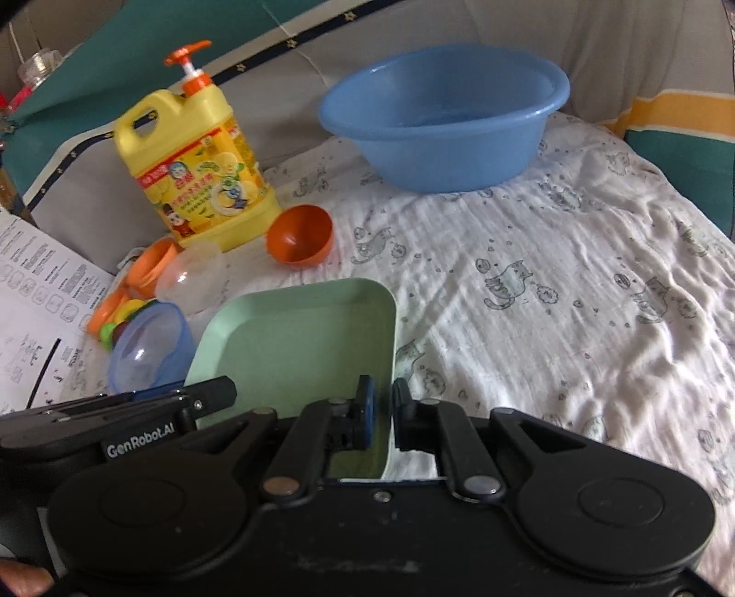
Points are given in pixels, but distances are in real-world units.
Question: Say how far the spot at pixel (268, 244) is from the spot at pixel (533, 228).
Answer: 23.6 cm.

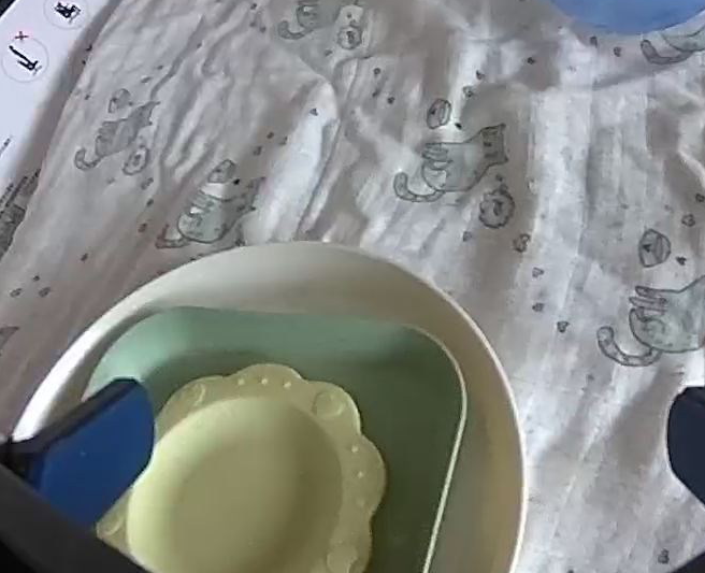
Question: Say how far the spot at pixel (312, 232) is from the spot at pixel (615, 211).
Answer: 11.3 cm.

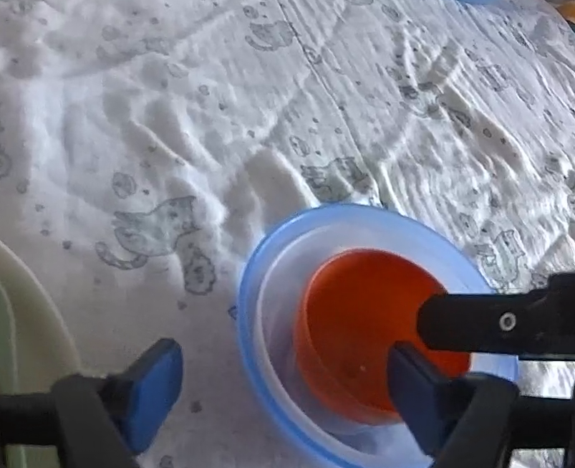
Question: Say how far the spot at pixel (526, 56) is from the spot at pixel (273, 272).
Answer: 40.6 cm.

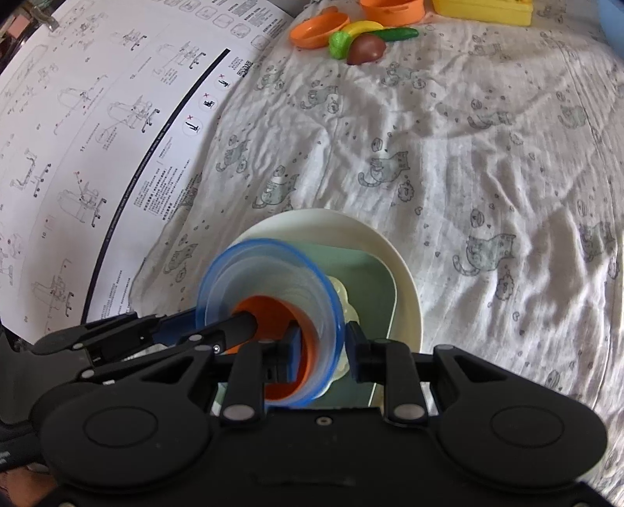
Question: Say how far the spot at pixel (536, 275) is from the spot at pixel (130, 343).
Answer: 27.2 cm.

